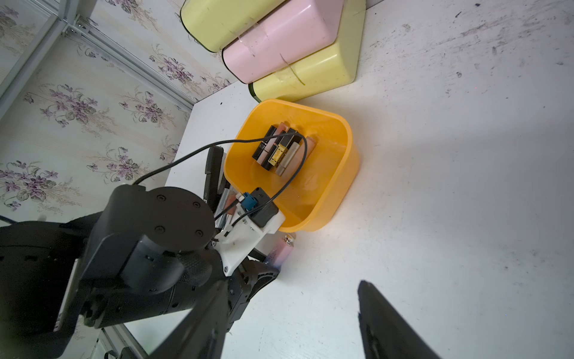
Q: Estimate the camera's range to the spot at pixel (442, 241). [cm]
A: 21.3 cm
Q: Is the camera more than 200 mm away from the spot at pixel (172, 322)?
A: yes
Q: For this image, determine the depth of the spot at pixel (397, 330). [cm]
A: 6.6 cm
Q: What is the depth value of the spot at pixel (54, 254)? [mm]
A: 142 mm
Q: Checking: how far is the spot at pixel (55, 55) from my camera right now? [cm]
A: 57.1 cm
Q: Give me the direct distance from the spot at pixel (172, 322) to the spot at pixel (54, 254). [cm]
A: 38.0 cm
